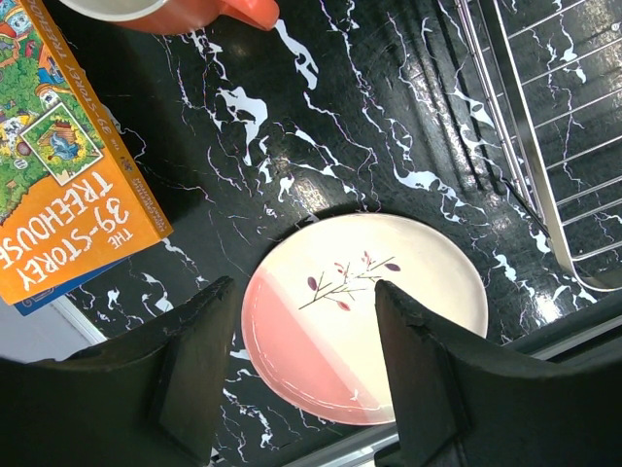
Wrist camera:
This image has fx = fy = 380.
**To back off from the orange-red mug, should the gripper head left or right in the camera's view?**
right

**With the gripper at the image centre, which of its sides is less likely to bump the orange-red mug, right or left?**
right

